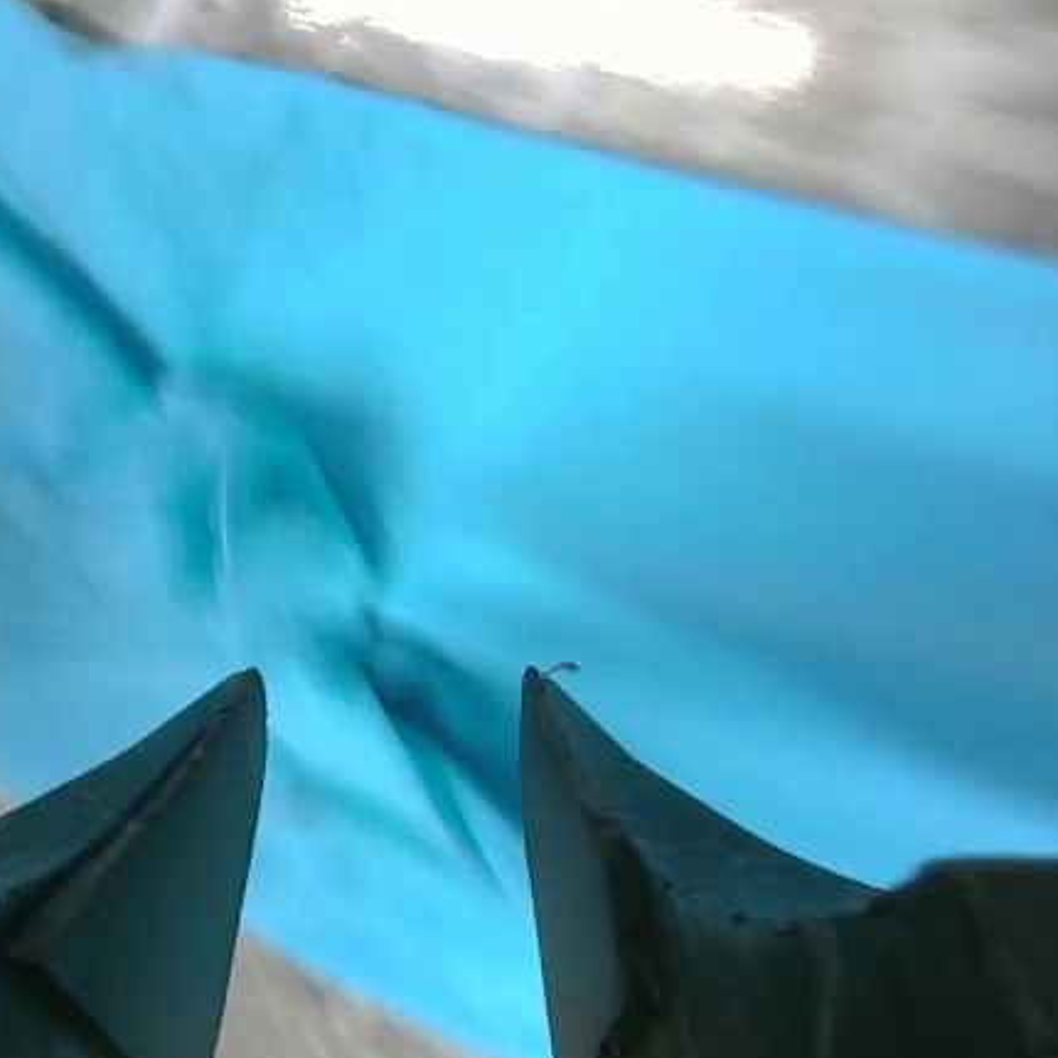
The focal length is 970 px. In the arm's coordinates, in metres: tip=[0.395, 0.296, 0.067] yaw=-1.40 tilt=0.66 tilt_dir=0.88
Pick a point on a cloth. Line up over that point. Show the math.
Cloth: pixel (139, 375)
Spot straight below the gripper: (500, 597)
Offset right in the image ≈ -0.083 m
Offset up in the image ≈ 0.036 m
Image right, in the arm's axes = (cos(yaw), sin(yaw)) = (cos(-1.40), sin(-1.40)) = (0.170, -0.985)
Image up, in the arm's axes = (-sin(yaw), cos(yaw)) = (0.985, 0.170)
Move = offset right × image right + offset up × image up = -0.083 × (0.170, -0.985) + 0.036 × (0.985, 0.170) = (0.021, 0.088) m
Target = tip + move = (0.395, 0.296) + (0.021, 0.088) = (0.416, 0.384) m
Distance to move = √(0.021² + 0.088²) = 0.090 m
Lined up already (within 0.02 m)? 0.090 ≥ 0.02, so no
